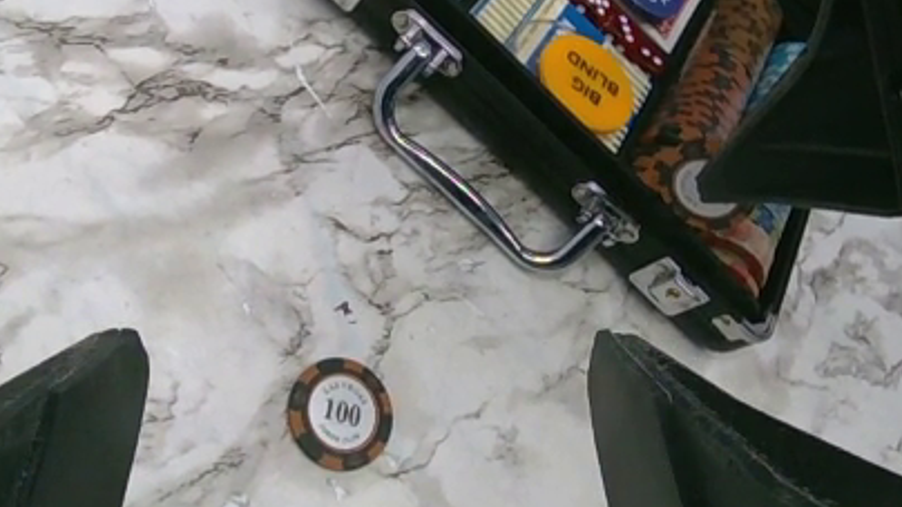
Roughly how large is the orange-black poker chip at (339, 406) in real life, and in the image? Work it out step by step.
Real size ≈ 3.9 cm
Edges: (339, 358), (339, 470)
Size in the image = 470 - 358 = 112 px
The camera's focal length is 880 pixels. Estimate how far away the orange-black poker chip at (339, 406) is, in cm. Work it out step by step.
Distance from the camera = focal length · real size / size in the image = 880 · 3.9 / 112 = 30.6 cm
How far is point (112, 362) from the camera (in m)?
0.132
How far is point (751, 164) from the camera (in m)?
0.328
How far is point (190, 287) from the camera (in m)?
0.301
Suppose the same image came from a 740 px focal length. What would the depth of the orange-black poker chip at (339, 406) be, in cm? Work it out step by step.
Distance from the camera = focal length · real size / size in the image = 740 · 3.9 / 112 = 25.8 cm
